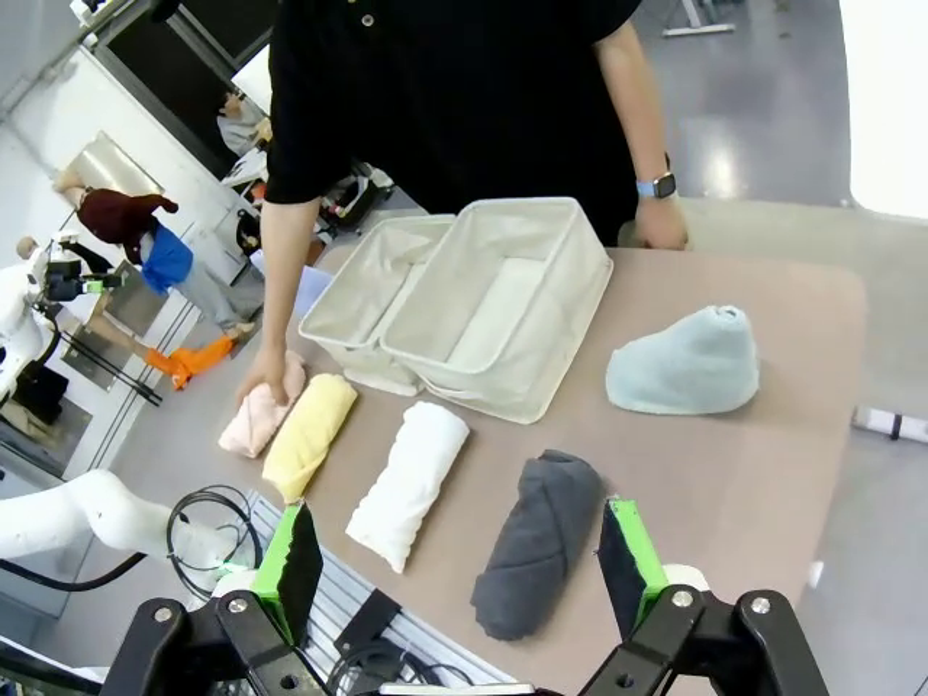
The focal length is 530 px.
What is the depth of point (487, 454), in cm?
69.6
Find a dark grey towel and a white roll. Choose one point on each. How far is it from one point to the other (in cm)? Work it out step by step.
Dark grey towel: at (545, 529), depth ≈ 52.2 cm
White roll: at (384, 522), depth ≈ 63.6 cm
Difference across the image ≈ 18.6 cm
Depth difference = 63.6 − 52.2 = 11.4 cm
Straight-line distance = √(difference across the image² + depth difference²) = √(18.6² + 11.4²) = 21.8 cm
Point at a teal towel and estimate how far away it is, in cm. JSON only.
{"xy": [693, 369], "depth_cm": 46.7}
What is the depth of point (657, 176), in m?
0.72
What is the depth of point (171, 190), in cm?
365.8
